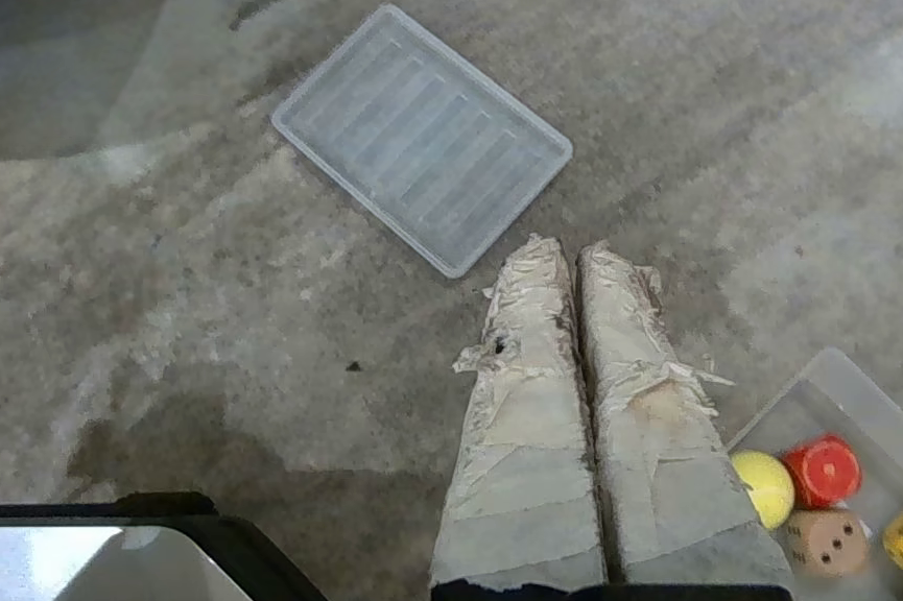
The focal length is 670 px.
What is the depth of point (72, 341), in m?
0.668
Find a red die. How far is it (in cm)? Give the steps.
Position in the image: (818, 460)
Edge pixels: (793, 484), (855, 458)
Size in pixels = √((855 - 793)² + (484 - 458)²) = 67 px
True size ≈ 5.7 cm
Distance = focal length · true size / size in pixels = 670 · 5.7 / 67 = 57.0 cm
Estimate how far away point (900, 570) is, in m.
0.565
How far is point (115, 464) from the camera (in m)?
0.637
